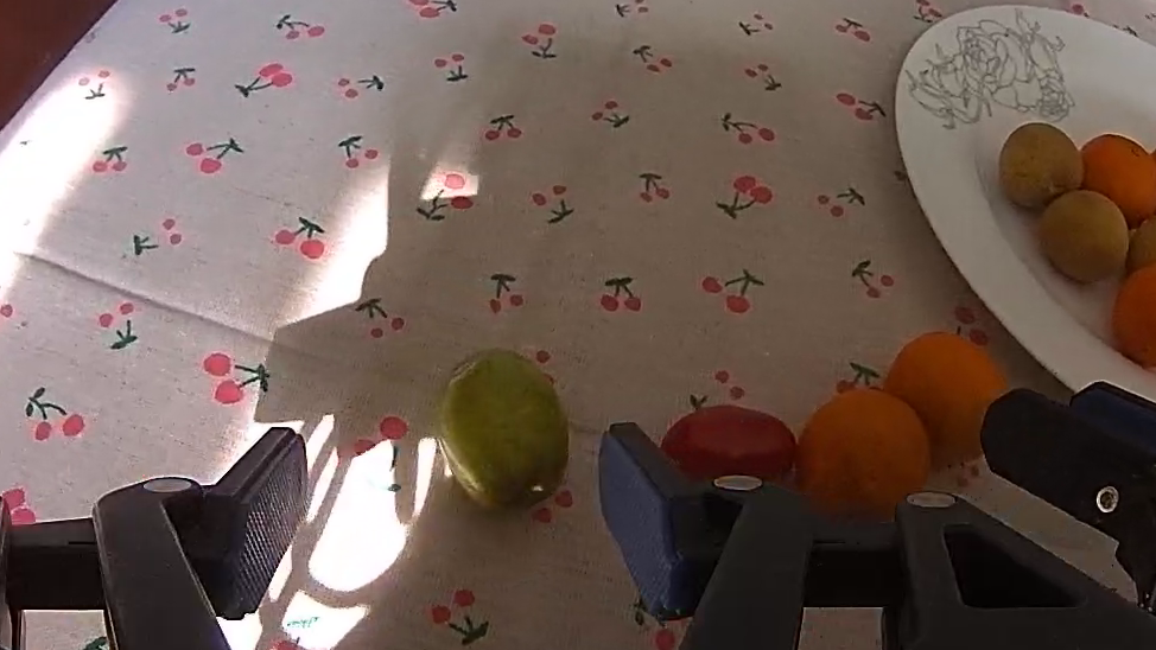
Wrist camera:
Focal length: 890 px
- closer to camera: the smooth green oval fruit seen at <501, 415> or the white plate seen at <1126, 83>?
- The smooth green oval fruit.
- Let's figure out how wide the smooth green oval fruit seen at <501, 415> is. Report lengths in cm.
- 2.8 centimetres.
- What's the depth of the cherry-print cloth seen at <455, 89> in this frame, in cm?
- 28.2 centimetres.
